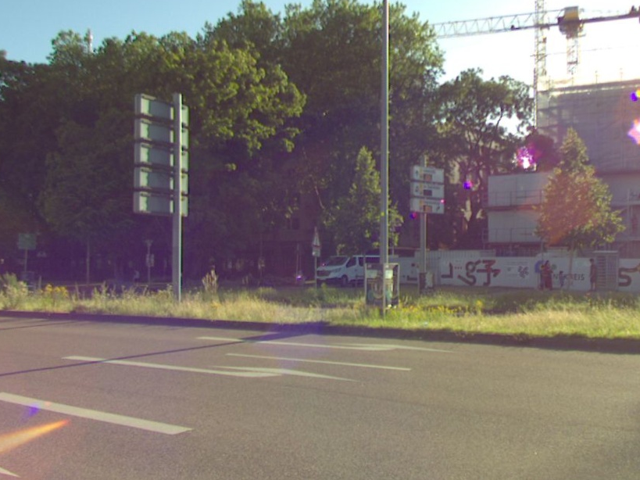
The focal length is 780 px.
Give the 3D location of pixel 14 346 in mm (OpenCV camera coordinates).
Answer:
(-5156, 1748, 13356)

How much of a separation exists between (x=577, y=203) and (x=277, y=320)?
16897 millimetres

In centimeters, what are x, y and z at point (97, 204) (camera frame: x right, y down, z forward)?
(-1263, -195, 4474)

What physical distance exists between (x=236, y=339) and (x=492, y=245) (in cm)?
5013

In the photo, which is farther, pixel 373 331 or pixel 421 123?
pixel 421 123

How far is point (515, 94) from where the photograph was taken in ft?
253

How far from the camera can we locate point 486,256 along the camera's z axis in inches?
2352

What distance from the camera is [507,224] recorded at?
6164cm

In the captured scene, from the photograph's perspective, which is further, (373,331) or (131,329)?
(131,329)

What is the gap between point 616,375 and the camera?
29.8 feet

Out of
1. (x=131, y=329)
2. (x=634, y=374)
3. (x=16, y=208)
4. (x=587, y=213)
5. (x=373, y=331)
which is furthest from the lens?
(x=16, y=208)

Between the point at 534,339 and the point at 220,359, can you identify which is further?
the point at 534,339

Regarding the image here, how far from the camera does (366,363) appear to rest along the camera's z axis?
34.2 feet

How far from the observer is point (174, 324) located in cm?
1638

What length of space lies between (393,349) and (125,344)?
4663 mm

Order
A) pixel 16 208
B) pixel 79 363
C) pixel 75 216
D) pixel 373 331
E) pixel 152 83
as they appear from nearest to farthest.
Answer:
1. pixel 79 363
2. pixel 373 331
3. pixel 75 216
4. pixel 152 83
5. pixel 16 208

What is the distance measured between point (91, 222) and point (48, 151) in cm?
1883

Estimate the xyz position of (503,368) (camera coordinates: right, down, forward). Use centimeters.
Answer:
(233, 158, 979)

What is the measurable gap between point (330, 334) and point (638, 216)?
56.5 metres

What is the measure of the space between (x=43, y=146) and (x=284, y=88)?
19452 millimetres

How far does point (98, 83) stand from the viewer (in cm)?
7395

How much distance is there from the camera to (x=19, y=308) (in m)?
20.4

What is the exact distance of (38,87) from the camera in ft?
205
